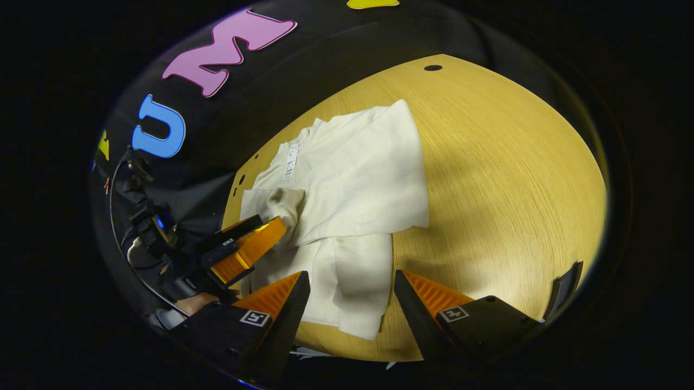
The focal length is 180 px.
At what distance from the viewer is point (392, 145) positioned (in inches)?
9.06

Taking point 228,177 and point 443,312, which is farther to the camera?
point 228,177

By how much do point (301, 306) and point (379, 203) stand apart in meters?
0.153

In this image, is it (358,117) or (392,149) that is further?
(358,117)

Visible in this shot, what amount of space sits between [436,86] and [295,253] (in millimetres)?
483

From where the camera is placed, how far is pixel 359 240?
0.677 ft

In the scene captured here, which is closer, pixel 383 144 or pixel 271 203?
pixel 383 144

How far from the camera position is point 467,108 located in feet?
0.673

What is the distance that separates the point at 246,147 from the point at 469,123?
0.784m

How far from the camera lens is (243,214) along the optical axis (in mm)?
444

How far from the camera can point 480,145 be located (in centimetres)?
17.4

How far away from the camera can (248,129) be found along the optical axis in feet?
1.800

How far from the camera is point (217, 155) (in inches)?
23.63

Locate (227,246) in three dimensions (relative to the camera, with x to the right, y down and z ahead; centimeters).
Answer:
(-13.4, 6.0, 15.3)

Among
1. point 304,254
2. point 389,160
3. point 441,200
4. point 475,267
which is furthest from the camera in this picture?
point 304,254

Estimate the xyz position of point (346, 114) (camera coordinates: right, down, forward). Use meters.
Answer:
(-0.003, -0.226, 0.365)

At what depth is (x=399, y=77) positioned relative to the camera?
1.149 feet

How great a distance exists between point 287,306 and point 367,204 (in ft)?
0.529

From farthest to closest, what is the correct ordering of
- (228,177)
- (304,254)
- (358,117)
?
(228,177) → (358,117) → (304,254)

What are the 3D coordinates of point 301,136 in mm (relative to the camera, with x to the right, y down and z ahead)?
(-131, -203, 451)

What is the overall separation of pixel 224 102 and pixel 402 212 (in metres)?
0.637

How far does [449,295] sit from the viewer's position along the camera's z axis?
0.278 ft

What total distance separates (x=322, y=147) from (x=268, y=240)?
258 millimetres
